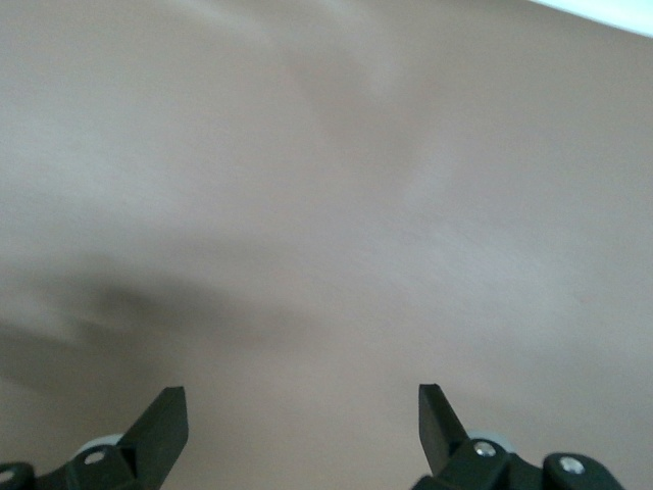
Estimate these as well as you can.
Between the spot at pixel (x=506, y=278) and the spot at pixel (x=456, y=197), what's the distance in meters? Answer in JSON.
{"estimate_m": 0.097}
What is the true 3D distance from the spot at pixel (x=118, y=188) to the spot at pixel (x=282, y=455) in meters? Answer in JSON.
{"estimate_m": 0.313}
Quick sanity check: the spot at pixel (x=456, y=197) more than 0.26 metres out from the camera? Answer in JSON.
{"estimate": true}
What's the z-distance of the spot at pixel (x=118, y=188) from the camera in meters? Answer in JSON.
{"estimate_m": 0.392}
